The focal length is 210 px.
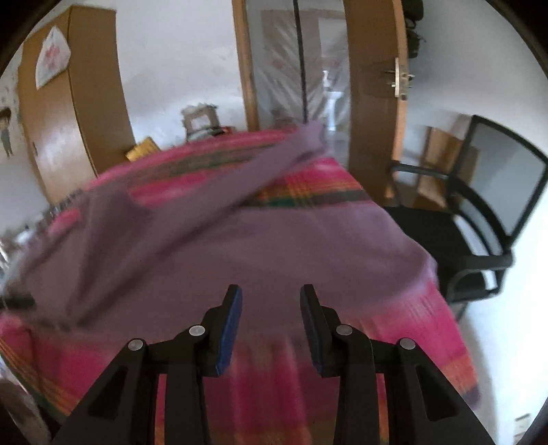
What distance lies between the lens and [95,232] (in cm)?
19.4

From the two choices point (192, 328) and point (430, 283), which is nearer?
point (192, 328)

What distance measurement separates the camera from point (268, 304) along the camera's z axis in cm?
15.9

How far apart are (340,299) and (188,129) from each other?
1462 mm

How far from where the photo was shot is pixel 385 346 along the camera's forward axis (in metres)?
0.07

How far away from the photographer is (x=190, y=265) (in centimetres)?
19.5

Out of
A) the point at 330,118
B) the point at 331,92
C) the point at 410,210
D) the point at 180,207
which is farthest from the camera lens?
the point at 330,118

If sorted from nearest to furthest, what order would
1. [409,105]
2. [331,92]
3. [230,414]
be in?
1. [230,414]
2. [409,105]
3. [331,92]

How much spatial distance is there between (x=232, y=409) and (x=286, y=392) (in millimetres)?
38

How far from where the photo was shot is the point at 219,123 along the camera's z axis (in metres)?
1.33

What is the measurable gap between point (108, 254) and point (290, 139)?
0.33 meters

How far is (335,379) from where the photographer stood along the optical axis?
0.369 ft

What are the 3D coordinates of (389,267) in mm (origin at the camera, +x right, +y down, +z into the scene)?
(107, 29, 174)

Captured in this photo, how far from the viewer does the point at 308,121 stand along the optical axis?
1.60 meters

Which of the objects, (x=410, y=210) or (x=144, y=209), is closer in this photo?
(x=144, y=209)

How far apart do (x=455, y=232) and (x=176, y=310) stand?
90.6 centimetres

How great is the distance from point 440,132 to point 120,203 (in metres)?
1.18

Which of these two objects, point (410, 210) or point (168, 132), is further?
point (168, 132)

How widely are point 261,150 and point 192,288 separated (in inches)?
14.72

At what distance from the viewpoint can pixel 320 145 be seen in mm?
391

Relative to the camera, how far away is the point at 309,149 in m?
0.37

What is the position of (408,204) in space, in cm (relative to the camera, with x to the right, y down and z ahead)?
(79.4, -18.5, 105.3)

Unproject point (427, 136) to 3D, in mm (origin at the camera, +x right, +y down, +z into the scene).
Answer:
(822, -531, 817)
